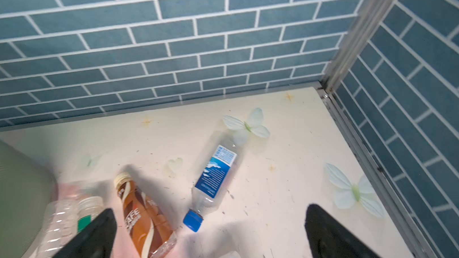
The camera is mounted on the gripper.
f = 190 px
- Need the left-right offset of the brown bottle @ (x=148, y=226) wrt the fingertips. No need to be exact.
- About 4 in to the left.
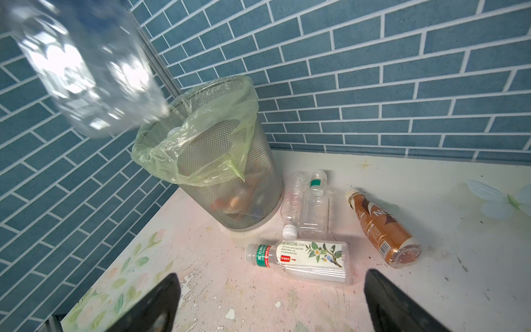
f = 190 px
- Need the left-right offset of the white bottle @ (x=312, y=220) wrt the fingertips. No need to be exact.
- About 4 in to the right.
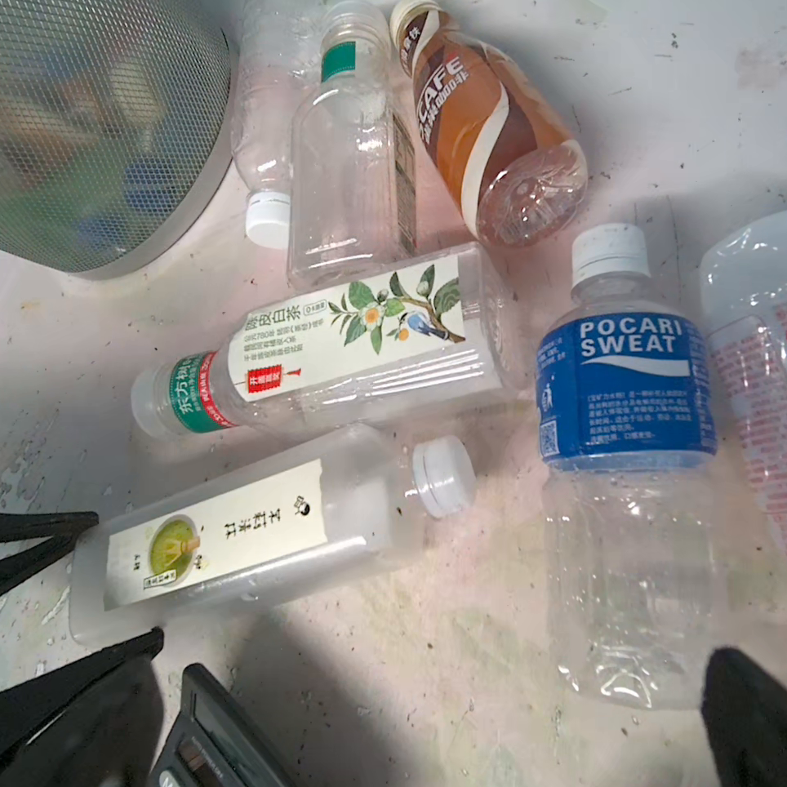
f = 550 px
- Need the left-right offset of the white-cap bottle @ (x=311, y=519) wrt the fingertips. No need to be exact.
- About 2 in to the left.
